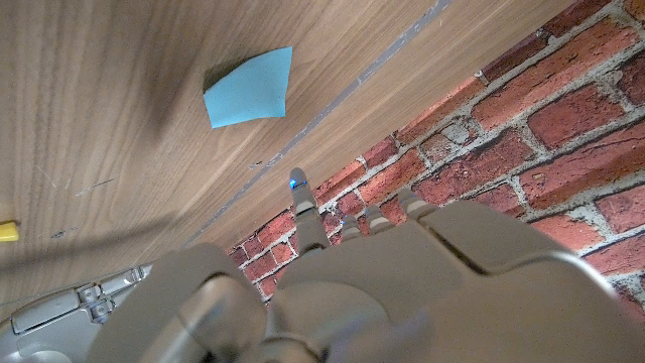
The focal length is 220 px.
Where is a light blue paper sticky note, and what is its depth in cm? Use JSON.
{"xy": [245, 97], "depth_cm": 20.1}
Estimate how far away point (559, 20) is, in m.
0.36
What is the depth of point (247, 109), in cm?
21.9
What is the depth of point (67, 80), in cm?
13.3
